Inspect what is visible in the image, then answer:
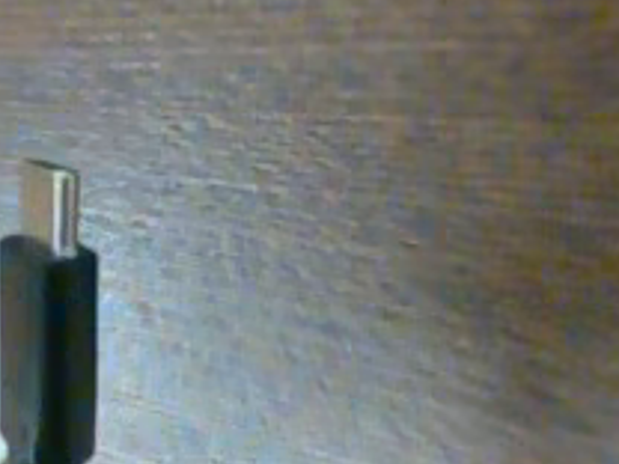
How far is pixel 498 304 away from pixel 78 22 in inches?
2.27

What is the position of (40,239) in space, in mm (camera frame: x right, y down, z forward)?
(-27, 1, 96)

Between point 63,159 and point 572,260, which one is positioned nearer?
point 572,260

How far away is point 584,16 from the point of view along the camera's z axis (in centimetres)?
9.0

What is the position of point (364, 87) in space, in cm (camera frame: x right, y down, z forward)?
(0.5, -1.5, 10.1)

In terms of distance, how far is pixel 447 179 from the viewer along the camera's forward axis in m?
0.10

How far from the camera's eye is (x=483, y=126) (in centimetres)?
9.7

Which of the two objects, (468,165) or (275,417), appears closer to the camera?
(468,165)

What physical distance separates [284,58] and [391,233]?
0.070 ft

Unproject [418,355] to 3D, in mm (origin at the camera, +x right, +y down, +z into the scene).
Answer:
(10, 13, 108)

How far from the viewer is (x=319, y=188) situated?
0.351 ft

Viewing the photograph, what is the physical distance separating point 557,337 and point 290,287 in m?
0.03

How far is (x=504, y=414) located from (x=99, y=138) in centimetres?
5.5

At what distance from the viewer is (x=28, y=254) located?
0.309 ft

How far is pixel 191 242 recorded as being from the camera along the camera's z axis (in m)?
0.12

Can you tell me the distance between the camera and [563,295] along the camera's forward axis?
99 millimetres

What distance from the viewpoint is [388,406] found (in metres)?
0.11

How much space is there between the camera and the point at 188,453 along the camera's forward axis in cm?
12.8

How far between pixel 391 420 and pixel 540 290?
23 millimetres

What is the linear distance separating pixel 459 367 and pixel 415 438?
11 mm
